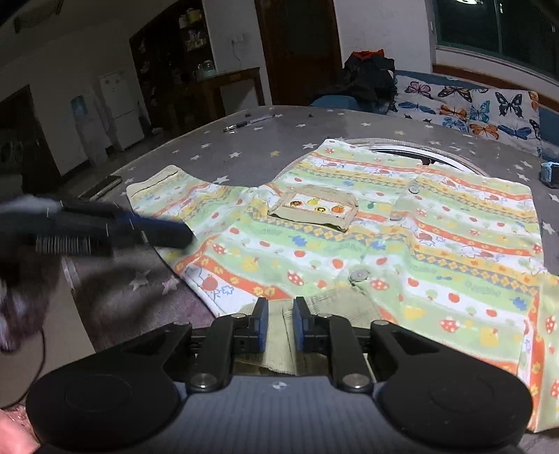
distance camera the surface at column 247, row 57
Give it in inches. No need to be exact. about 93 in
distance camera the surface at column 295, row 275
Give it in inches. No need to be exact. about 8 in
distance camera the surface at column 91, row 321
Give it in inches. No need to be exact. about 7 in
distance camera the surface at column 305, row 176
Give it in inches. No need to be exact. about 13 in
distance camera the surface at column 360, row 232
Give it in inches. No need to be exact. about 9 in
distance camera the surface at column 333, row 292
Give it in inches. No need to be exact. about 7 in
